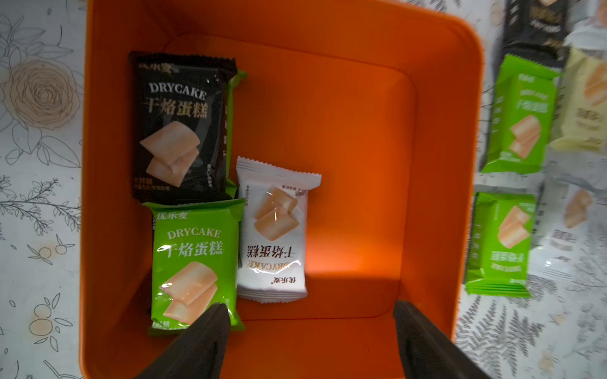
<question>Find the distance between the green cookie seen at (x=195, y=262) and the camera. A rough figure will do.</question>
<answer>12 cm</answer>
<question>Determine the distance from the black cookie seen at (x=182, y=127) to the surface at (x=465, y=300). A rough figure will do.</question>
<answer>26 cm</answer>
<question>i need the depth for the surface at (x=54, y=25)
A rough figure will do.</question>
<answer>13 cm</answer>
<question>Could you estimate how far the black cookie seen at (x=182, y=127) is from the camera? A rough figure will do.</question>
<answer>11 cm</answer>
<question>Compute the depth of the surface at (x=246, y=102) in camera coordinates. A rough figure will do.</question>
<answer>15 cm</answer>
<question>What depth would a depth sensor at the camera report for the box seen at (x=443, y=164)? A rough figure will do.</question>
<answer>14 cm</answer>
<question>Which one is farther, camera-wise: the surface at (x=536, y=225) or the white cookie seen at (x=274, y=230)?</question>
<answer>the surface at (x=536, y=225)</answer>
<question>Give me the range from the camera to the surface at (x=508, y=340). A rough figure will do.</question>
<answer>21 cm</answer>
